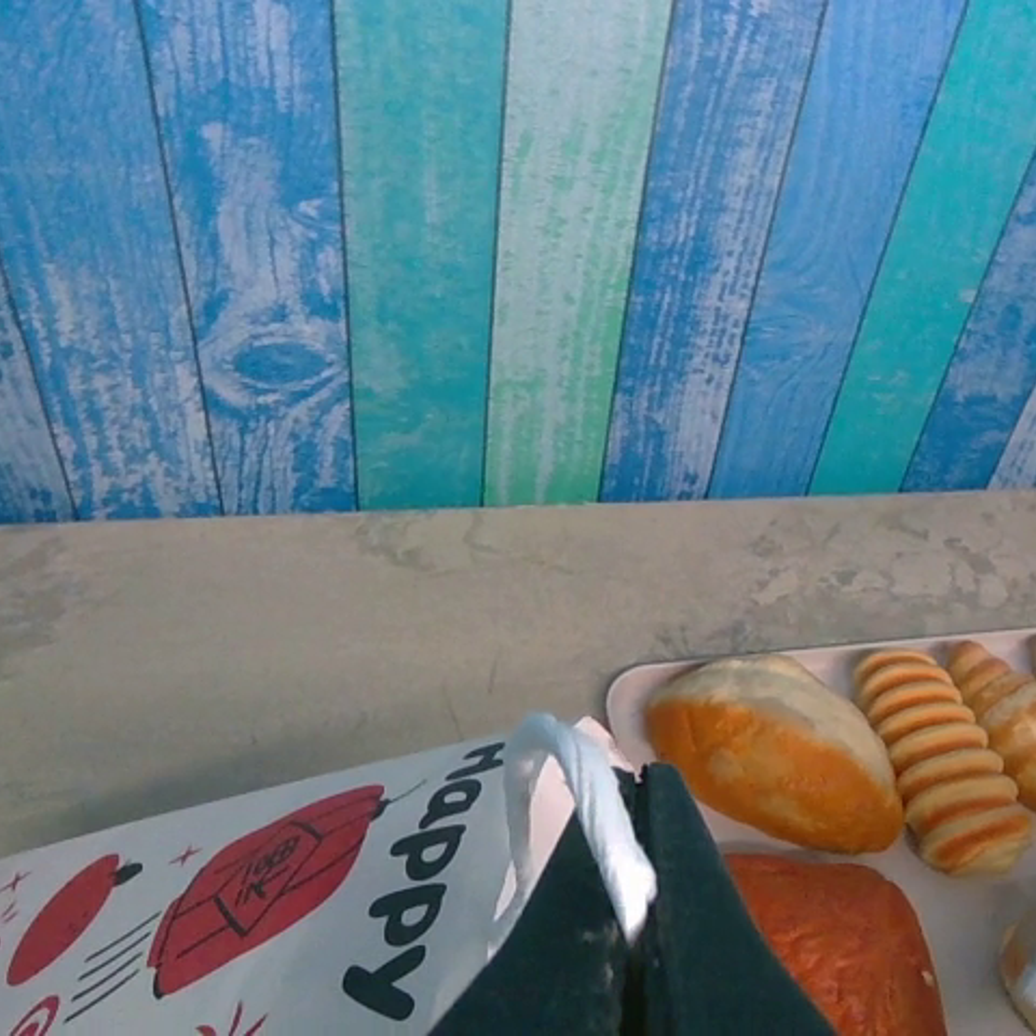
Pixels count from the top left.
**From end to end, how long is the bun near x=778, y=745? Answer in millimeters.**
Roughly 146mm.

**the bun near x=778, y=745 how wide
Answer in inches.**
About 3.4in.

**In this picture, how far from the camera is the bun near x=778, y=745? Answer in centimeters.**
Close to 44.1cm.

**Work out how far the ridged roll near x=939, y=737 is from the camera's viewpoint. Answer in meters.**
The ridged roll near x=939, y=737 sits about 0.483m away.

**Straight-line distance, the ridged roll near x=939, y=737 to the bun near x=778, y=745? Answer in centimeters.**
I get 10.9cm.

